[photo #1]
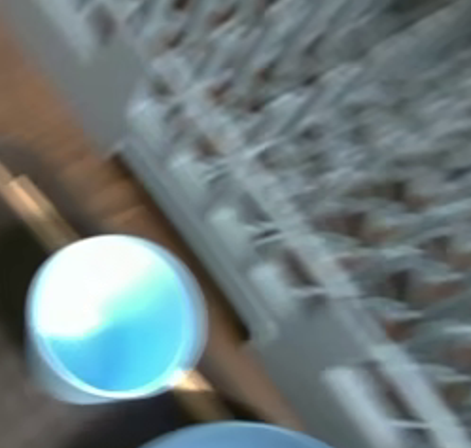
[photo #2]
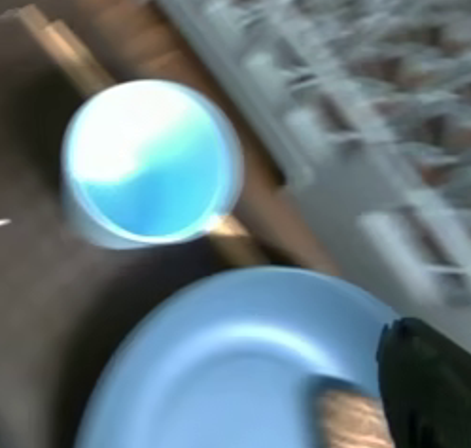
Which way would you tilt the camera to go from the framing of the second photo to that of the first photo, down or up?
up
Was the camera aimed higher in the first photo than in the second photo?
yes
